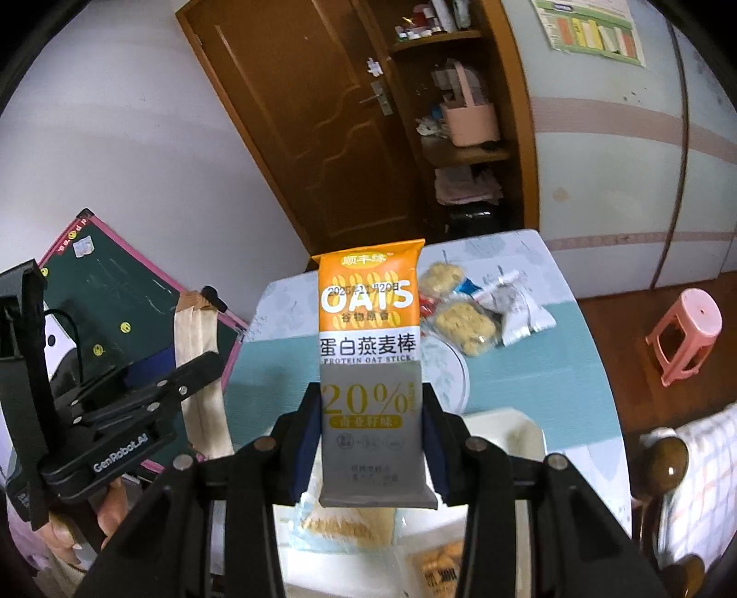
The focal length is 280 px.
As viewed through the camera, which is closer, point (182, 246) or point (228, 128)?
point (182, 246)

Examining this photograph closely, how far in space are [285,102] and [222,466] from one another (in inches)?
63.21

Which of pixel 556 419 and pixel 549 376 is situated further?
pixel 549 376

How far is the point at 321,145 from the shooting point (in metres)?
1.299

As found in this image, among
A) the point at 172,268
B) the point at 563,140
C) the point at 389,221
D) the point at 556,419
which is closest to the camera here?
the point at 556,419

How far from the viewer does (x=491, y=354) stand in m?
0.374

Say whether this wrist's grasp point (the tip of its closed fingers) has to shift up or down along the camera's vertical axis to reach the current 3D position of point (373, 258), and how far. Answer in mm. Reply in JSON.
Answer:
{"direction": "up", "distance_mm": 61}

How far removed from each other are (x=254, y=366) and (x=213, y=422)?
0.379 meters

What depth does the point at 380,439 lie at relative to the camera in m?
0.102

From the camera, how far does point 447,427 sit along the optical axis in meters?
0.084

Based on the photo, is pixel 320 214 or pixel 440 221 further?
pixel 320 214

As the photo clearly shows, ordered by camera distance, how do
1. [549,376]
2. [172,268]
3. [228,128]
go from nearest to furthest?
[549,376] < [172,268] < [228,128]

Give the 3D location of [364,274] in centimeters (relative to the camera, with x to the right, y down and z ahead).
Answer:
(-0.2, -1.7, 11.6)

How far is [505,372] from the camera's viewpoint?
1.144 ft

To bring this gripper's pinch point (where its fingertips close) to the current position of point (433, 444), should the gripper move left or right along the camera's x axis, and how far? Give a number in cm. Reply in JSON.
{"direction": "right", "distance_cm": 2.0}

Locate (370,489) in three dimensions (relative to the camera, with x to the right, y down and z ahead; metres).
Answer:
(0.000, 0.070, 0.099)

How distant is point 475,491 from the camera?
0.057 meters

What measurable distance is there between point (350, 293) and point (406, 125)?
4.614ft

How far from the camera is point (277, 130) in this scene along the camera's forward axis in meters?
1.238

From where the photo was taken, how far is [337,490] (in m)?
0.101

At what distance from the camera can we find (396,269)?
0.115m

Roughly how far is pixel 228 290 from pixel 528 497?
1.334 meters

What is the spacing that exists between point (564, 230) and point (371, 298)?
1.049 metres

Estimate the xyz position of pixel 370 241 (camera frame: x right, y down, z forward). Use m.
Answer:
(0.011, -0.482, 1.764)

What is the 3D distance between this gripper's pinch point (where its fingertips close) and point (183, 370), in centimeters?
11.1

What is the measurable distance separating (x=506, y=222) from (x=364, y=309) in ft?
3.836

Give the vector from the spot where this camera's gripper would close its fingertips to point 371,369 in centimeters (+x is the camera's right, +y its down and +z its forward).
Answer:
(0.0, -1.6, -2.1)
